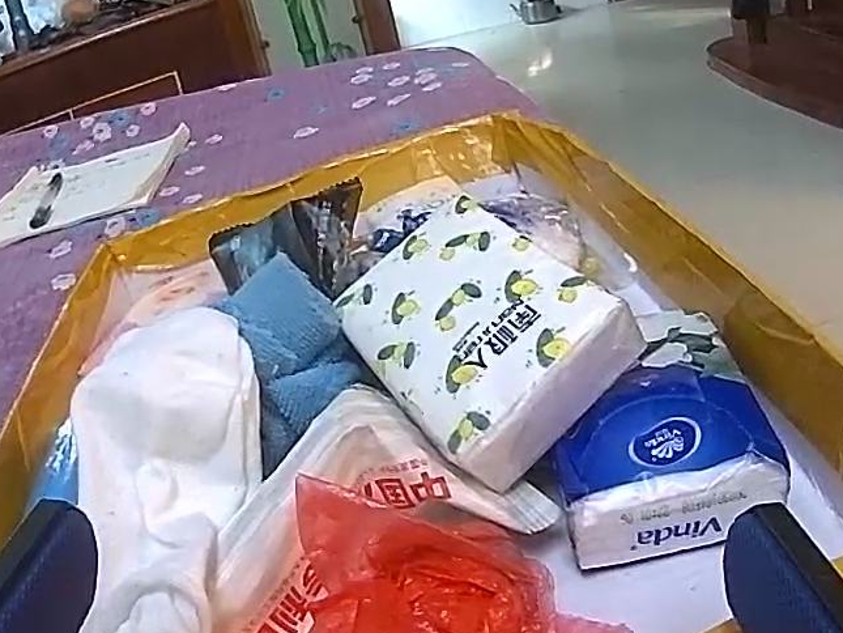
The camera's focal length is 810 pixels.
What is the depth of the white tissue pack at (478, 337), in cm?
20.4
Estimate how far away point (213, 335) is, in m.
0.208
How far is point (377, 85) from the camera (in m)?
0.757
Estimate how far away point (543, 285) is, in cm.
19.7
